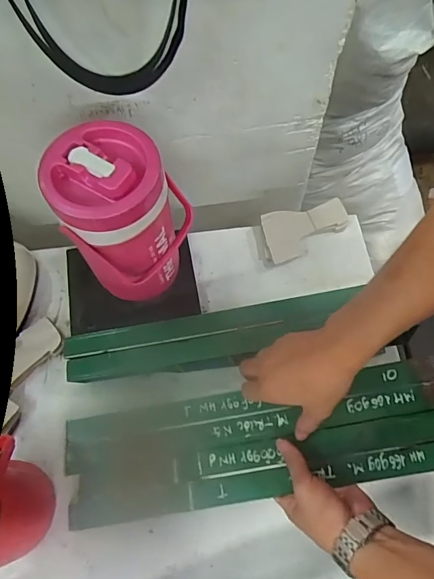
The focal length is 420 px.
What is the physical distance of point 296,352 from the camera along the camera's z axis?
43.4 centimetres

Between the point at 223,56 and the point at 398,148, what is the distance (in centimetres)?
82.0

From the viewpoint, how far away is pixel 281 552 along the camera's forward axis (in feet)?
1.763

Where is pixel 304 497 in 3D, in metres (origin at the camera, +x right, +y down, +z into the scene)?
(0.090, 0.214, 0.433)

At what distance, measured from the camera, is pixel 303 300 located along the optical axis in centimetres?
57.3

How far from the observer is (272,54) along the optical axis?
597mm

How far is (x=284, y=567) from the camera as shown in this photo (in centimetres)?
53.2

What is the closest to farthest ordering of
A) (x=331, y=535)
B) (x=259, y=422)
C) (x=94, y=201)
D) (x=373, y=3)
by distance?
(x=331, y=535), (x=94, y=201), (x=259, y=422), (x=373, y=3)

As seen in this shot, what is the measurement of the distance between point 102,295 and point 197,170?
0.303 metres

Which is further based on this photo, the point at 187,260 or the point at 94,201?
the point at 187,260

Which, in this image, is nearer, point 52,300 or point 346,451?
point 346,451

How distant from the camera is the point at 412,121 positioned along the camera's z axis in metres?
1.491

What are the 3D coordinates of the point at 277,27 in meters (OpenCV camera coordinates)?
(0.080, -0.347, 0.558)

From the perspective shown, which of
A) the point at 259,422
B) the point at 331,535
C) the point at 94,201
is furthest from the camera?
the point at 259,422

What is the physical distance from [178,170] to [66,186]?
1.143 ft

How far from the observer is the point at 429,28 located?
685 mm

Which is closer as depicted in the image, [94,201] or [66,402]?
[94,201]

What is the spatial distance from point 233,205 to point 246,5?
0.414 meters

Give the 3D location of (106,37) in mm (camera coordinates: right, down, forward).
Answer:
(-140, -318, 532)

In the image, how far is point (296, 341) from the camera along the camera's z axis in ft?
1.454

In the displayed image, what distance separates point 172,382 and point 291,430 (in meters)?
0.195

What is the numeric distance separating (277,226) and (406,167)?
2.533 ft

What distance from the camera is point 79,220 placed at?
1.460ft
